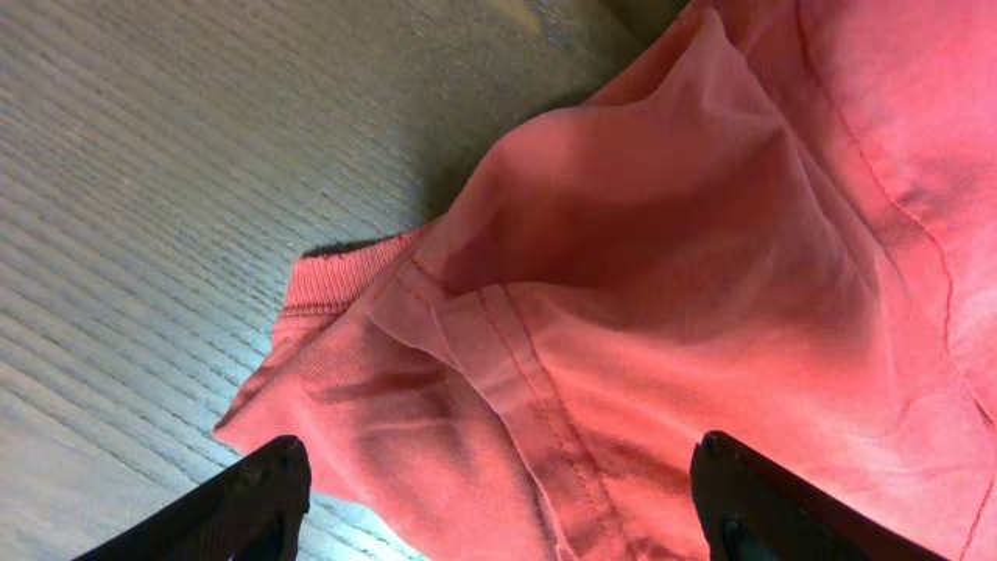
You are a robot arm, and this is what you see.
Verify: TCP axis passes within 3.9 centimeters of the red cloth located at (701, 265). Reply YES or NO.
NO

